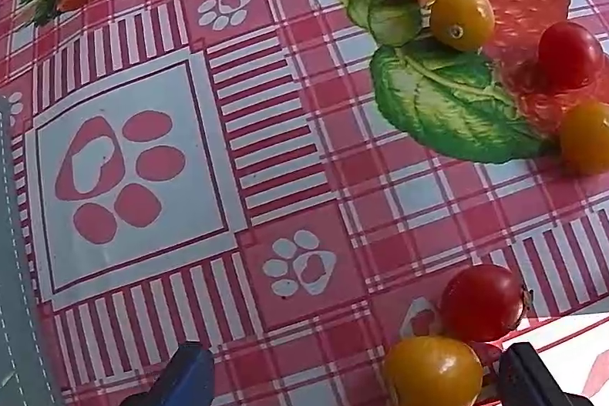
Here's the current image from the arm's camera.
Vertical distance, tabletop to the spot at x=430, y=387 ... 1.9 cm
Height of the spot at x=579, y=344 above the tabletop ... 0.0 cm
